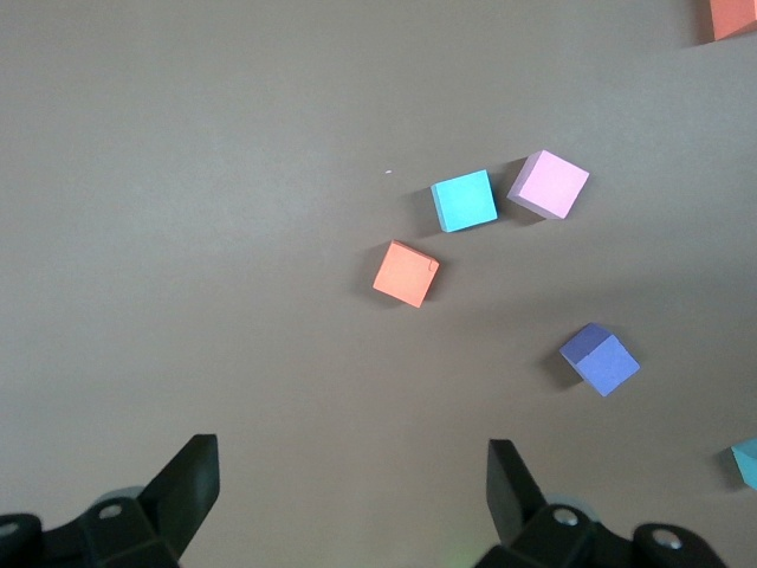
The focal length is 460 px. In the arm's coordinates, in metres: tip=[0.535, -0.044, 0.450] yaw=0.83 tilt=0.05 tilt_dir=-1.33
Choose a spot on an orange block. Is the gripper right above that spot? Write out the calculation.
Orange block: at (406, 272)
Going straight down, the gripper lands at: (383, 292)
Gap right in the picture: about 0.029 m
Gap up in the picture: about 0.032 m
Picture right, in the arm's axes = (cos(yaw), sin(yaw)) = (cos(0.83), sin(0.83)) = (0.675, 0.738)
Picture up, in the arm's axes = (-sin(yaw), cos(yaw)) = (-0.738, 0.675)
Move = gap right * picture right + gap up * picture up = 0.029 * (0.675, 0.738) + 0.032 * (-0.738, 0.675) = (-0.004, 0.043) m
New position = tip + move = (0.535, -0.044) + (-0.004, 0.043) = (0.531, -0.001) m
Distance to move = sqrt((-0.004)^2 + 0.043^2) = 0.043 m
Lined up (within 0.02 m)? 0.043 >= 0.02, so no
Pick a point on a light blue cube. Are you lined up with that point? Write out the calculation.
Light blue cube: at (464, 200)
Going straight down, the gripper lands at: (383, 292)
Gap right in the picture: about 0.099 m
Gap up in the picture: about 0.116 m
Picture right, in the arm's axes = (cos(yaw), sin(yaw)) = (cos(0.83), sin(0.83)) = (0.675, 0.738)
Picture up, in the arm's axes = (-sin(yaw), cos(yaw)) = (-0.738, 0.675)
Move = gap right * picture right + gap up * picture up = 0.099 * (0.675, 0.738) + 0.116 * (-0.738, 0.675) = (-0.019, 0.151) m
New position = tip + move = (0.535, -0.044) + (-0.019, 0.151) = (0.516, 0.107) m
Distance to move = sqrt((-0.019)^2 + 0.151^2) = 0.152 m
Lined up (within 0.02 m)? 0.152 >= 0.02, so no
